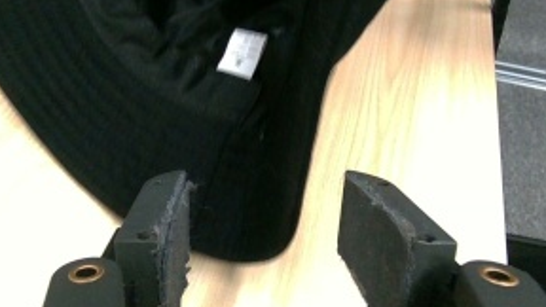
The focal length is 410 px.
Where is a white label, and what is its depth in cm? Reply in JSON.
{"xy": [241, 52], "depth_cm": 27.5}
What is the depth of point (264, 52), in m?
0.274
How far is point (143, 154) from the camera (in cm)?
23.5
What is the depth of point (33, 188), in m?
0.229
